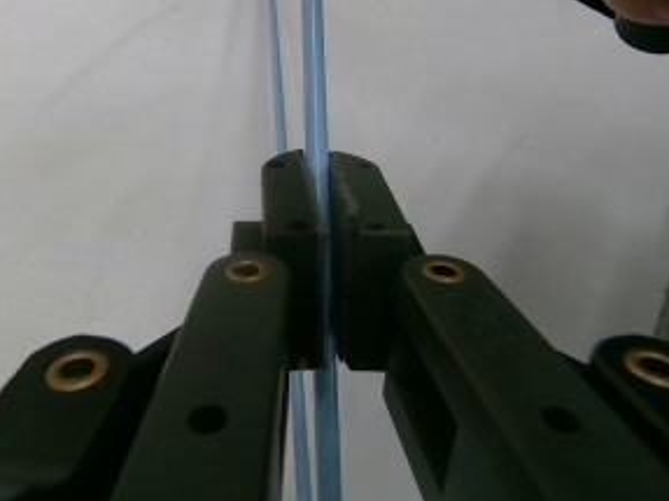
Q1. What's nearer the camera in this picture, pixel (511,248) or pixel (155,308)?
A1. Pixel (155,308)

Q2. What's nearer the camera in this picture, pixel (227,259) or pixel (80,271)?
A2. Pixel (227,259)

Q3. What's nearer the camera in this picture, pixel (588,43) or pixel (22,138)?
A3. Pixel (22,138)

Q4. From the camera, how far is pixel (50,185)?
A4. 20.7 cm

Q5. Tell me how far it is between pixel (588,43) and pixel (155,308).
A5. 33.8 cm

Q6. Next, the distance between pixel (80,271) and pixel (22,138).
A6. 7.3 cm

